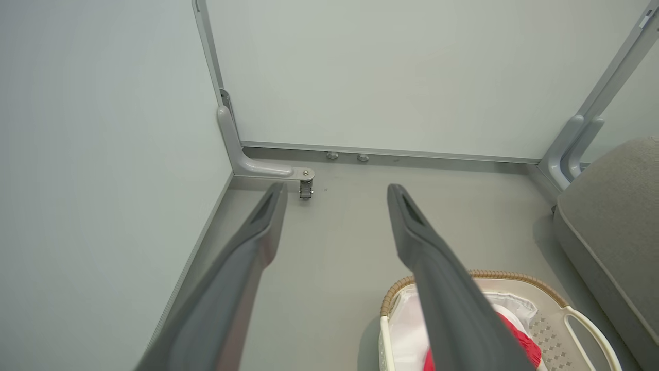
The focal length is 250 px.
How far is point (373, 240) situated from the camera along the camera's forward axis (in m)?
0.568

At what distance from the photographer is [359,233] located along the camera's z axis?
580mm

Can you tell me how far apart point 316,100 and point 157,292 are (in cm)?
47.7

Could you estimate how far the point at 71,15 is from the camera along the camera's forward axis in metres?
0.201

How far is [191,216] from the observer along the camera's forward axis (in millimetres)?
420

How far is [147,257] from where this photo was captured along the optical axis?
1.051ft

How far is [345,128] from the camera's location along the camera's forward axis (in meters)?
0.651

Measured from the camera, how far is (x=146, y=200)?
31.4cm

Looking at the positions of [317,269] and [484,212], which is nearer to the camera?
[317,269]

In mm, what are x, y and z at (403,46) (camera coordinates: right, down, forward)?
(156, -275, 522)

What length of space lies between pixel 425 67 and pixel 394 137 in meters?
0.186

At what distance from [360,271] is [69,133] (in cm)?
47.6

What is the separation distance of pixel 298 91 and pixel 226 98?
169 millimetres

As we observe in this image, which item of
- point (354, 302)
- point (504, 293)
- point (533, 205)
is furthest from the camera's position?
point (533, 205)

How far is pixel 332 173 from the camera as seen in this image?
72.5cm

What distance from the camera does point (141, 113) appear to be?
0.966 ft

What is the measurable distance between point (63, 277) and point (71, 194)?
7.4 centimetres

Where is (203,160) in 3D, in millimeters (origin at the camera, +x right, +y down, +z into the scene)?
(-225, -31, 449)

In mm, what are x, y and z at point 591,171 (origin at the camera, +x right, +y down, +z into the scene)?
(519, -13, 478)

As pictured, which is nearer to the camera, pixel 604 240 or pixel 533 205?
pixel 604 240

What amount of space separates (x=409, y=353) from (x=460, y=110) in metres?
0.539

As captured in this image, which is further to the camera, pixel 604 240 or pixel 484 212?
pixel 484 212

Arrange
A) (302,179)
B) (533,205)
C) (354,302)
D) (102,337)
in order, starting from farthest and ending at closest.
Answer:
1. (533,205)
2. (302,179)
3. (354,302)
4. (102,337)
